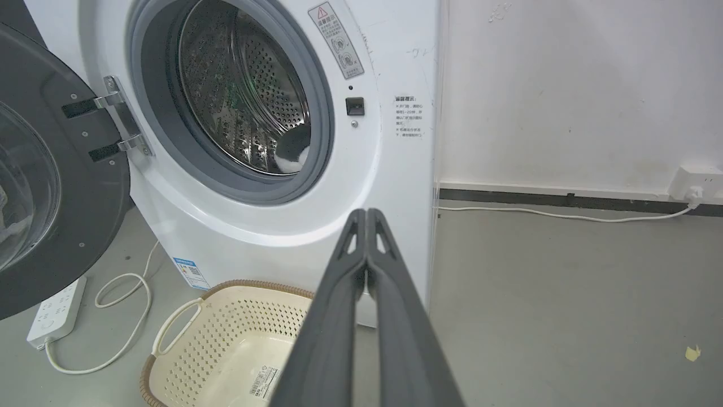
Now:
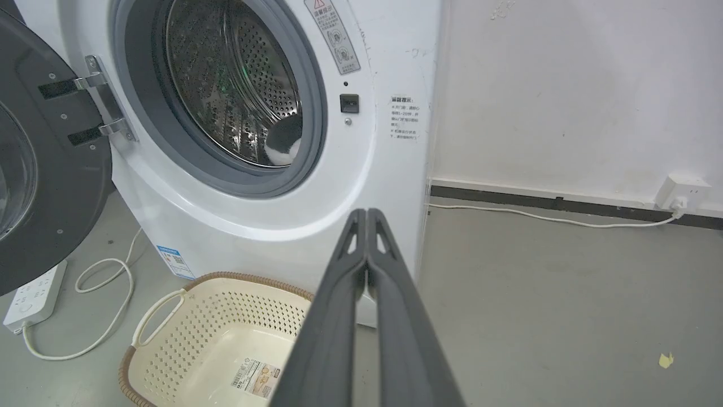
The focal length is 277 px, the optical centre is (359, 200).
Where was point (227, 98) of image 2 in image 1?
[236, 112]
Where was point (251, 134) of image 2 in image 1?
[260, 146]
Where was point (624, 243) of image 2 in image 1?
[640, 236]
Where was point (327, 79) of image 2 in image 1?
[332, 84]
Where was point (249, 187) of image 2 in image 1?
[262, 195]
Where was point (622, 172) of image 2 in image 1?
[633, 165]
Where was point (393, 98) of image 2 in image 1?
[397, 98]
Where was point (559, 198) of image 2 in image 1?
[570, 194]
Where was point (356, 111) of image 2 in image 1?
[361, 113]
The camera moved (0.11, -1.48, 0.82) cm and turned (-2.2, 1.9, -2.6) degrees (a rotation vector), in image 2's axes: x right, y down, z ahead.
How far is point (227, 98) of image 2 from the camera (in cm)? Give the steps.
Match in image 1: (236, 112)
Lens distortion: small
With the camera's turn undone = (236, 112) rotated by (2.2, -1.9, 2.6) degrees = (228, 93)
Disparity in y = 93 - 98 = -5 px, too small to triangulate
Depth by eye ~ 59.7 cm
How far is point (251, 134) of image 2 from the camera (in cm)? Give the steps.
Match in image 1: (260, 146)
Lens distortion: small
With the camera's turn undone = (260, 146) rotated by (2.2, -1.9, 2.6) degrees = (251, 129)
Disparity in y = 129 - 134 = -5 px, too small to triangulate
Depth by eye ~ 63.1 cm
